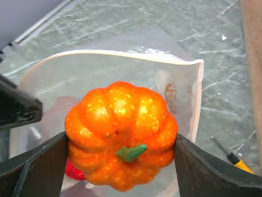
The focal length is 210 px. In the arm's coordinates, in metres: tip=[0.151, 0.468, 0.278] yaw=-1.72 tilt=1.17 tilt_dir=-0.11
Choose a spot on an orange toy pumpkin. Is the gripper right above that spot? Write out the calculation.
Orange toy pumpkin: at (121, 122)
Spot straight below the gripper: (121, 138)
Error right in the picture ≈ 0.003 m
Error up in the picture ≈ 0.005 m
Picture right, in the arm's axes = (cos(yaw), sin(yaw)) = (cos(-1.72), sin(-1.72)) = (-0.149, -0.989)
Picture up, in the arm's axes = (-sin(yaw), cos(yaw)) = (0.989, -0.149)
Move = error right · picture right + error up · picture up = 0.003 · (-0.149, -0.989) + 0.005 · (0.989, -0.149) = (0.004, -0.004) m
Goal = tip + move = (0.151, 0.468) + (0.004, -0.004) = (0.155, 0.464) m
Distance to move = √(0.004² + (-0.004)²) = 0.006 m
Lined up (within 0.02 m)? 0.006 < 0.02, so yes
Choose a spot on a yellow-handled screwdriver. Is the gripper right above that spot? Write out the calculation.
Yellow-handled screwdriver: at (234, 158)
Spot straight below the gripper: (121, 138)
Error right in the picture ≈ 0.179 m
Error up in the picture ≈ 0.005 m (as if seen from straight overhead; perspective puts the point's pixel below the landing spot)
Picture right, in the arm's axes = (cos(yaw), sin(yaw)) = (cos(-1.72), sin(-1.72)) = (-0.149, -0.989)
Picture up, in the arm's axes = (-sin(yaw), cos(yaw)) = (0.989, -0.149)
Move = error right · picture right + error up · picture up = 0.179 · (-0.149, -0.989) + 0.005 · (0.989, -0.149) = (-0.022, -0.178) m
Goal = tip + move = (0.151, 0.468) + (-0.022, -0.178) = (0.129, 0.290) m
Distance to move = √((-0.022)² + (-0.178)²) = 0.179 m
Lined up (within 0.02 m)? 0.179 ≥ 0.02, so no
